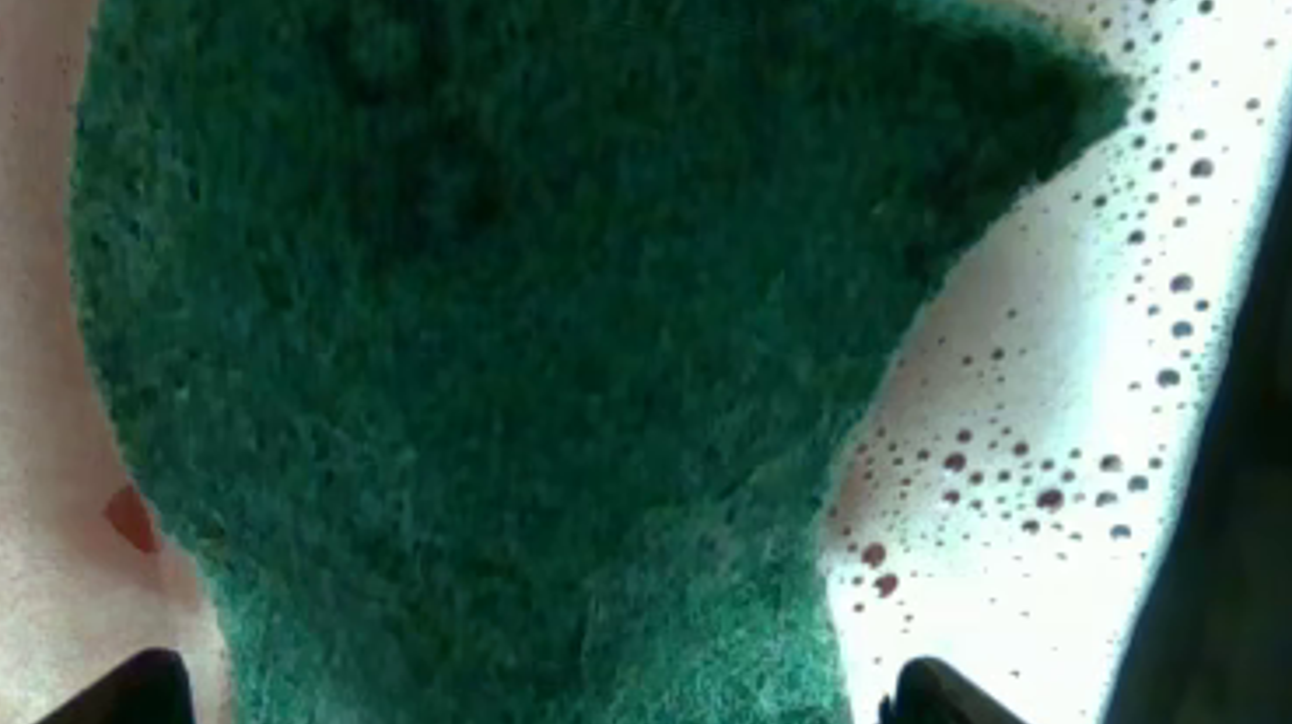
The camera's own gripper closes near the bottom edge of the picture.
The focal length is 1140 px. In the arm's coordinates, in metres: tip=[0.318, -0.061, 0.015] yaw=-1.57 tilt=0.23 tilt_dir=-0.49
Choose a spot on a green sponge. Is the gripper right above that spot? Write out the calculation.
Green sponge: at (533, 281)
Going straight down, the gripper lands at: (529, 715)
Gap right in the image ~ 0.000 m
Gap up in the image ~ 0.039 m
Image right, in the arm's axes = (cos(yaw), sin(yaw)) = (cos(-1.57), sin(-1.57)) = (0.001, -1.000)
Image up, in the arm's axes = (-sin(yaw), cos(yaw)) = (1.000, 0.001)
Move = gap right * image right + gap up * image up = 0.000 * (0.001, -1.000) + 0.039 * (1.000, 0.001) = (0.039, 0.000) m
New position = tip + move = (0.318, -0.061) + (0.039, 0.000) = (0.357, -0.061) m
Length of the move = sqrt(0.039**2 + 0.000**2) = 0.039 m
Lined up (within 0.02 m)? 0.039 >= 0.02, so no
